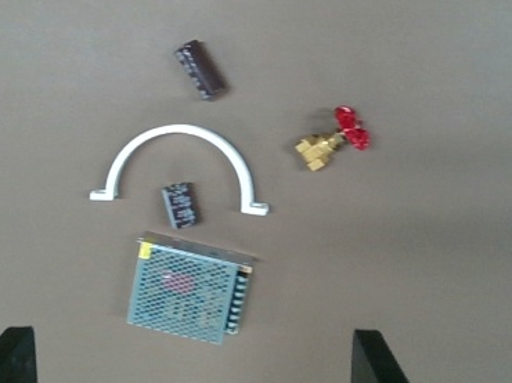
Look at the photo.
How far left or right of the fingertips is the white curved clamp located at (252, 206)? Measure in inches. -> Right 1.5 in.
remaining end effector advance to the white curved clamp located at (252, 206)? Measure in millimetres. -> 426 mm.
